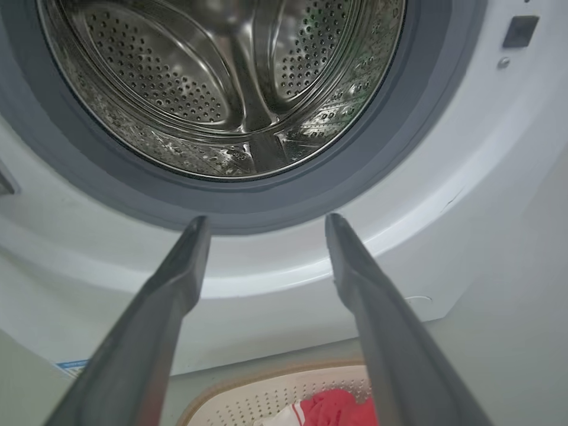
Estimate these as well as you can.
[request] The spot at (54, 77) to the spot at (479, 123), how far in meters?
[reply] ~0.359 metres
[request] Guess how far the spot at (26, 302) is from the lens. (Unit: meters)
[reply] ~0.278 metres
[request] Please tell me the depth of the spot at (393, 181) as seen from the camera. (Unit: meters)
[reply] ~0.295 metres
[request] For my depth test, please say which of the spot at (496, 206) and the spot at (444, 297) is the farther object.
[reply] the spot at (444, 297)
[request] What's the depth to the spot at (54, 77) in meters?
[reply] ~0.212 metres
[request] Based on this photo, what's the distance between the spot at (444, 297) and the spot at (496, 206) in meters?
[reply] ~0.199 metres
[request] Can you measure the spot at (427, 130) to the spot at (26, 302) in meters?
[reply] ~0.419 metres
